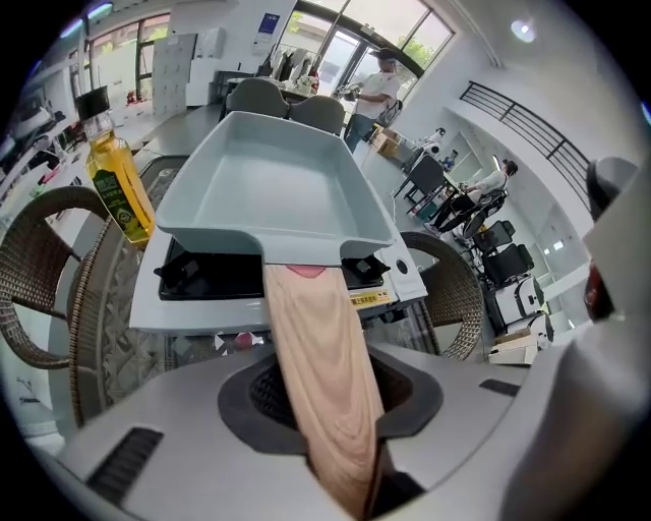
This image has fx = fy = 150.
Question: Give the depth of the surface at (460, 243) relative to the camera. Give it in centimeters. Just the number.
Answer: 262.2

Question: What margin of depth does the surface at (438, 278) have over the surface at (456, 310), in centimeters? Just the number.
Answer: 9.0

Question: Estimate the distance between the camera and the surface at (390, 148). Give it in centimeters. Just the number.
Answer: 329.4

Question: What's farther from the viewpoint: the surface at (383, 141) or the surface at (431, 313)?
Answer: surface at (383, 141)

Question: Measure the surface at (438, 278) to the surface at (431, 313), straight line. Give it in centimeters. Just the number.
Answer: 16.5

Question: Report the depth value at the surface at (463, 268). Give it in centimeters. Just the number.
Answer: 53.1

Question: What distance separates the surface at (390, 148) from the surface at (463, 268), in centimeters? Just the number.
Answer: 422.0

